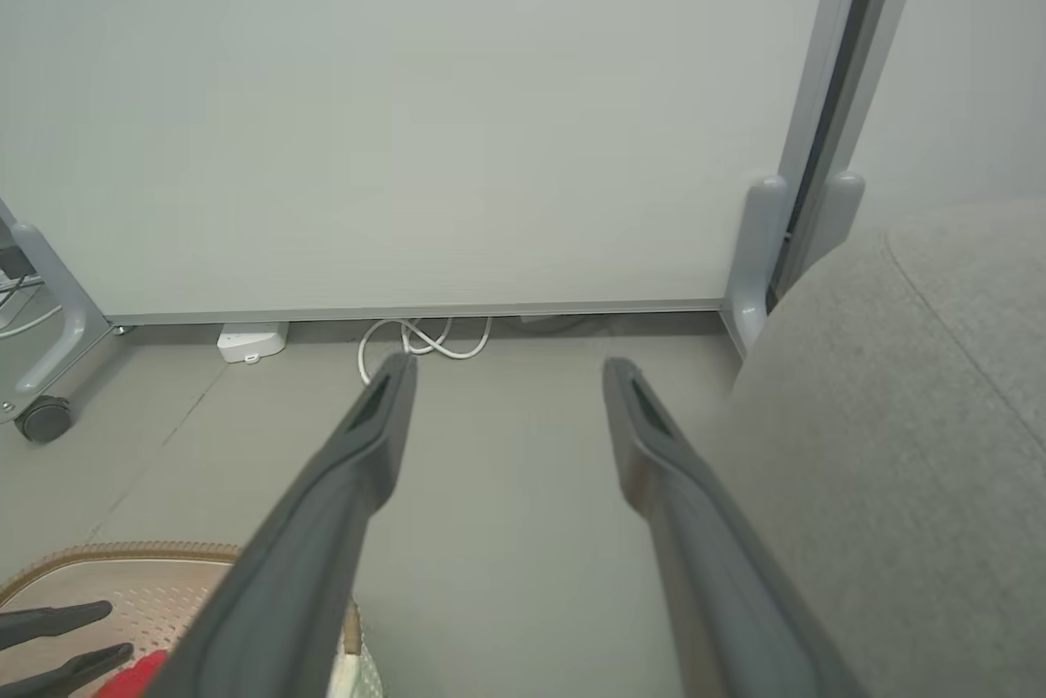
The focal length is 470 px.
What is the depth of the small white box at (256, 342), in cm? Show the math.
Real size ≈ 10.0 cm
Endpoints: (217, 344), (286, 342)
Size in pixels = √((286 − 217)² + (344 − 342)²) = 69 px
Distance = focal length × real size ÷ size in pixels = 470 × 10.0 ÷ 69 = 68.1 cm
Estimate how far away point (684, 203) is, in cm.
53.4
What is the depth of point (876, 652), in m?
0.163
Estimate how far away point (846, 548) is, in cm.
19.0
